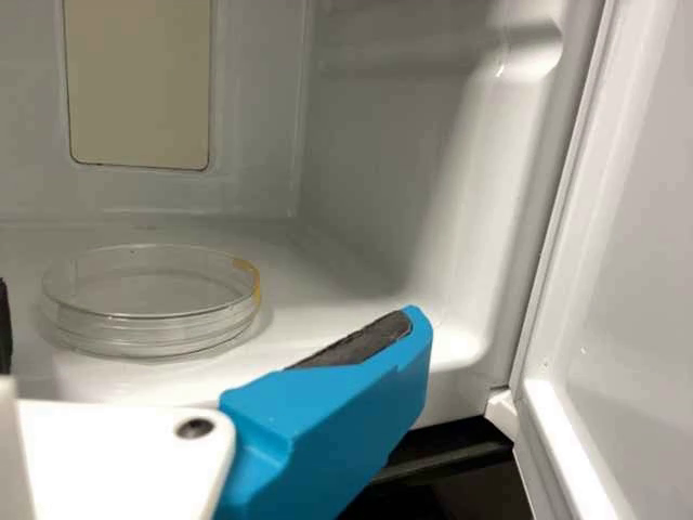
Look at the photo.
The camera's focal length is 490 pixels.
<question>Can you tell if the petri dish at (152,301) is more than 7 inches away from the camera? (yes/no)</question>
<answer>yes</answer>
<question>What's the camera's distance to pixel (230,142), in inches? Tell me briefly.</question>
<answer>15.8 inches or so.</answer>
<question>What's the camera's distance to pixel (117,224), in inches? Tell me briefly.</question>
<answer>15.0 inches, roughly.</answer>
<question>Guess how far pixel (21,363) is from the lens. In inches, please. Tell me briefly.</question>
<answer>About 7.5 inches.</answer>
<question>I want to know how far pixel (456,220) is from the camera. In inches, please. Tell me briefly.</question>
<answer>Maybe 10.3 inches.</answer>
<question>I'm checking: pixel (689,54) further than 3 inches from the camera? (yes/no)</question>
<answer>yes</answer>
